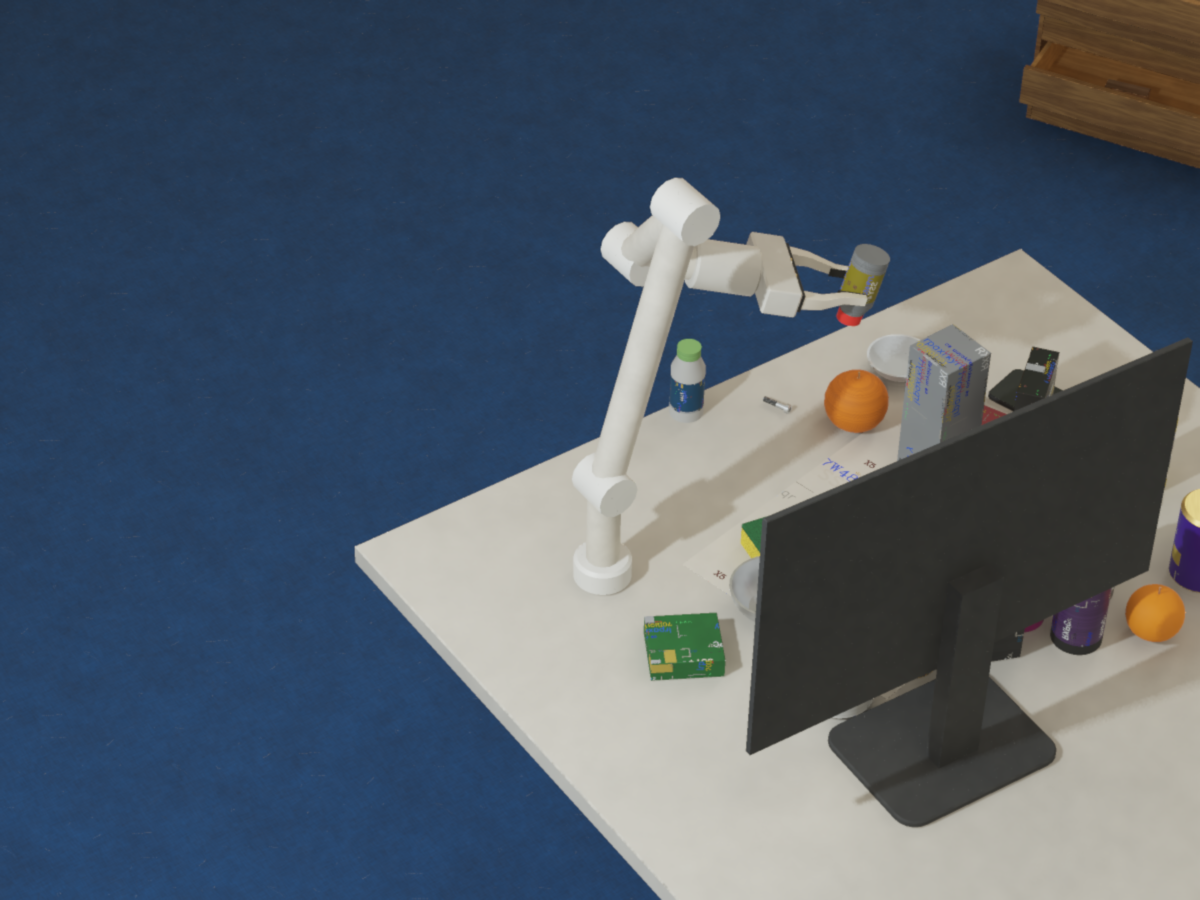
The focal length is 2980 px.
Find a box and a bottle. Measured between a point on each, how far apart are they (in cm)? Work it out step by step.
Box: pixel (684, 646), depth ≈ 344.6 cm
Bottle: pixel (863, 281), depth ≈ 351.1 cm
Gap in the image plane ≈ 47.6 cm
Depth gap = 351.1 − 344.6 = 6.5 cm
Straight-line distance = √(gap in the image plane² + depth gap²) = √(47.6² + 6.5²) = 48.0 cm
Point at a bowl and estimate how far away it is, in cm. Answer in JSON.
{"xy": [891, 356], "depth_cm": 388.1}
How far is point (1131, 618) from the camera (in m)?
3.480
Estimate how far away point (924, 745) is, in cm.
336.1
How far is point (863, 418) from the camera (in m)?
3.729
